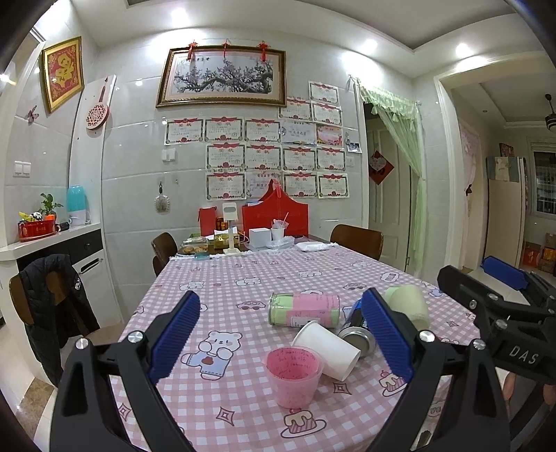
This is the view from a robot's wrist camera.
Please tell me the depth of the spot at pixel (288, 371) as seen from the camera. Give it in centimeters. 24.7cm.
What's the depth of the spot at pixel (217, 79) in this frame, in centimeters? 124.2cm.
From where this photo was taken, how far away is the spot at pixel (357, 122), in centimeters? 161.9cm.
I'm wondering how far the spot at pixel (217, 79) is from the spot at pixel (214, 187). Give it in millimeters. 837mm.
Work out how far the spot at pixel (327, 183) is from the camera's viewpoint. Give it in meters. 1.622m.
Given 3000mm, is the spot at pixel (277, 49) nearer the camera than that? Yes.
